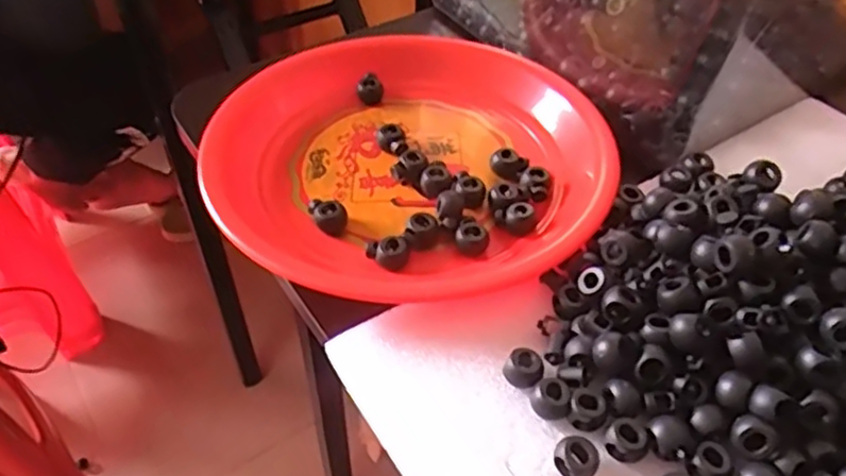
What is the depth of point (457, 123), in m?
0.39
